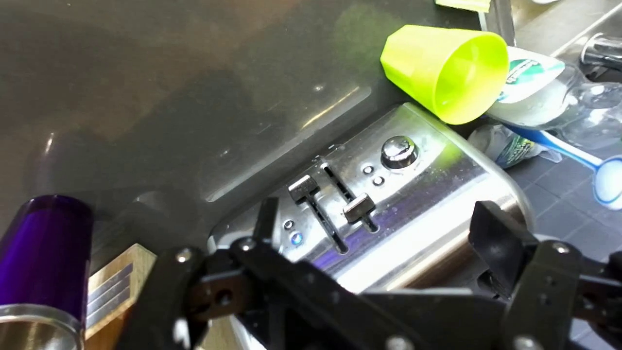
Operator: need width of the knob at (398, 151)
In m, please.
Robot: 0.035m
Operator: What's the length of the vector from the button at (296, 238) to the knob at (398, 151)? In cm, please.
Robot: 13.2cm
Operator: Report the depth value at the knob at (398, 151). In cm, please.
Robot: 35.1cm
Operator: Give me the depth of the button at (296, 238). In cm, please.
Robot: 35.1cm
